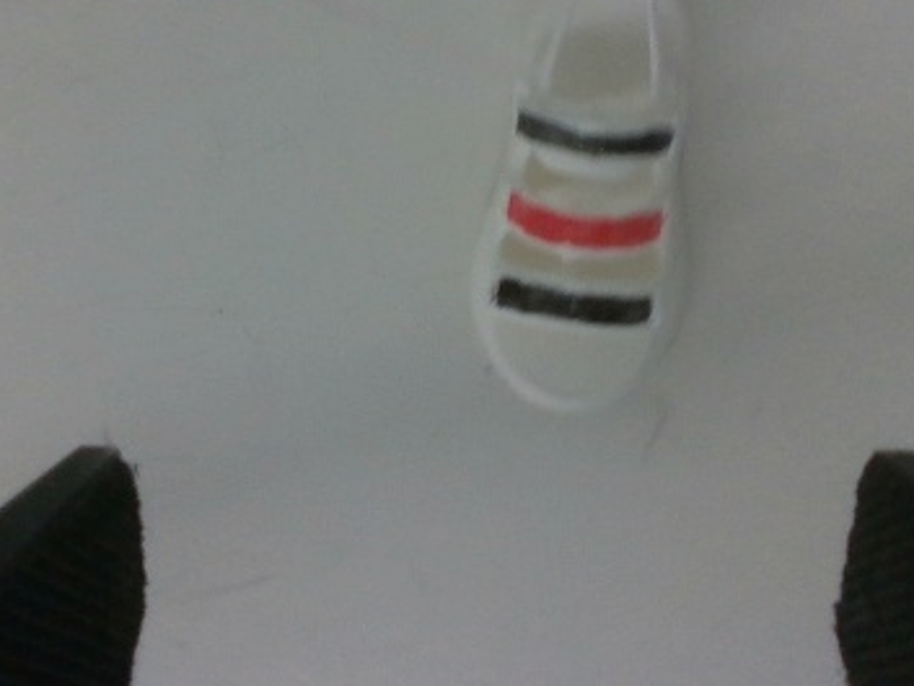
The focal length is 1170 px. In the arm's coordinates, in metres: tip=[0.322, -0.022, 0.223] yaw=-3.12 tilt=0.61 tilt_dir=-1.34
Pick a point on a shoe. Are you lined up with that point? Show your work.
Shoe: at (586, 218)
Where the gripper would land, going straight down: (563, 526)
Gap right in the picture ≈ 0.010 m
Gap up in the picture ≈ 0.076 m
Picture right, in the arm's axes = (cos(yaw), sin(yaw)) = (cos(-3.12), sin(-3.12)) = (-1.000, -0.022)
Picture up, in the arm's axes = (-sin(yaw), cos(yaw)) = (0.022, -1.000)
Move = gap right × picture right + gap up × picture up = 0.010 × (-1.000, -0.022) + 0.076 × (0.022, -1.000) = (-0.008, -0.076) m
New position = tip + move = (0.322, -0.022) + (-0.008, -0.076) = (0.314, -0.098) m
Length of the move = √((-0.008)² + (-0.076)²) = 0.076 m
Lined up (within 0.02 m)? 0.076 ≥ 0.02, so no
